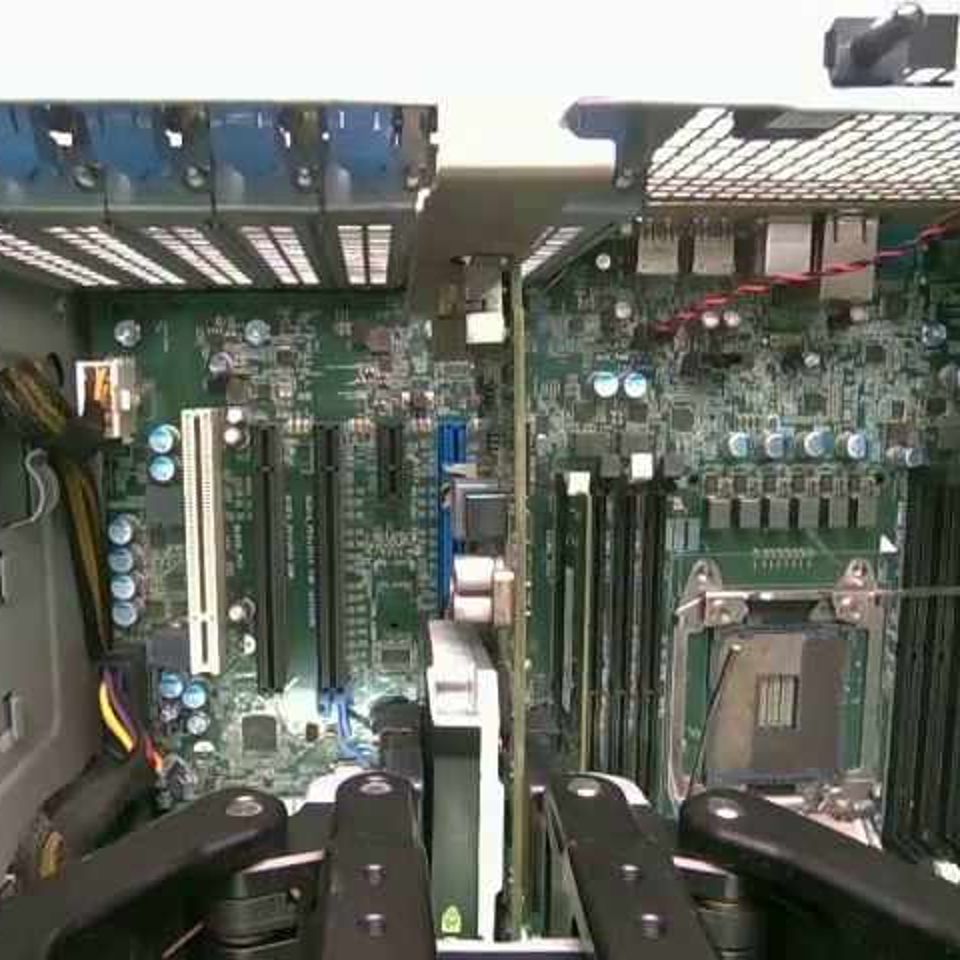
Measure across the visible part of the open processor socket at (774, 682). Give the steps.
Real span: about 7.7 cm
Endpoints: (671, 678), (881, 687)
Span in pixels = sqrt((881 - 671)^2 + (687 - 678)^2) = 210 px
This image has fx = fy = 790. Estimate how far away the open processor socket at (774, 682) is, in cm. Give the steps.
Depth = focal length * real span / span in pixels = 790 * 7.7 / 210 = 29.0 cm
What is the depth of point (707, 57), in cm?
10.9
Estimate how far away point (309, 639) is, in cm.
26.7
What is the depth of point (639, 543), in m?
0.268
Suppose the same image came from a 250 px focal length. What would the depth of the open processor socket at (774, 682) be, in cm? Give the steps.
Depth = focal length * real span / span in pixels = 250 * 7.7 / 210 = 9.2 cm
